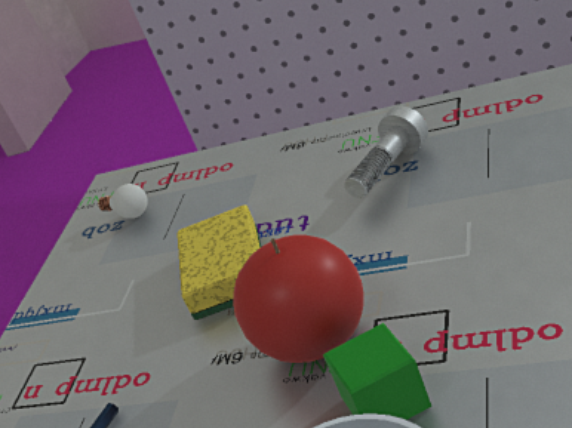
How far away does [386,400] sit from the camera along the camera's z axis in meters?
0.494

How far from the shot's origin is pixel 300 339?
0.535 metres

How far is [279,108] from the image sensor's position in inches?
45.27

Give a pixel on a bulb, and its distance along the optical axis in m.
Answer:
[125, 202], 0.796 m

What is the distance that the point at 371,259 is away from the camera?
0.643 metres

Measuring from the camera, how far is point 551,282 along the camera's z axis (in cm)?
56.2

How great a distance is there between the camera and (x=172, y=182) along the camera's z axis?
0.848 m

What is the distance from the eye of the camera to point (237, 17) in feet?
3.559

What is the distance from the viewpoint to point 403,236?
653 mm
